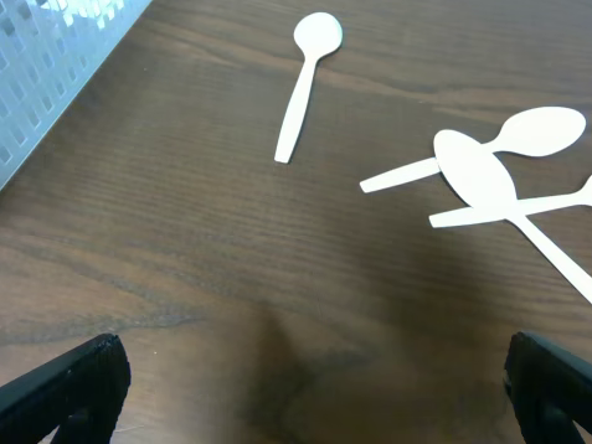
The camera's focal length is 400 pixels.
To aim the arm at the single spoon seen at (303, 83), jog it 0.6 cm left and 4.0 cm up.
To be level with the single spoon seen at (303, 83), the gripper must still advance 22.8 cm.
